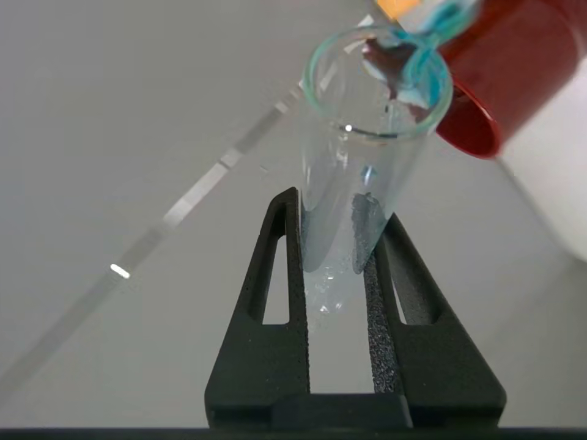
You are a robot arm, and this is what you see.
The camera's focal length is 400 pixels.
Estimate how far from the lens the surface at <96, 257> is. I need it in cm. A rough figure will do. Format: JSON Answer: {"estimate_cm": 42}
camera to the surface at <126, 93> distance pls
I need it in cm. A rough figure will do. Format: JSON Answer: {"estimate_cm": 38}
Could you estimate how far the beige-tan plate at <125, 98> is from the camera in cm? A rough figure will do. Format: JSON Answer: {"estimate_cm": null}
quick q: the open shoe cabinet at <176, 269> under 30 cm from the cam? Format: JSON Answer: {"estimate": null}
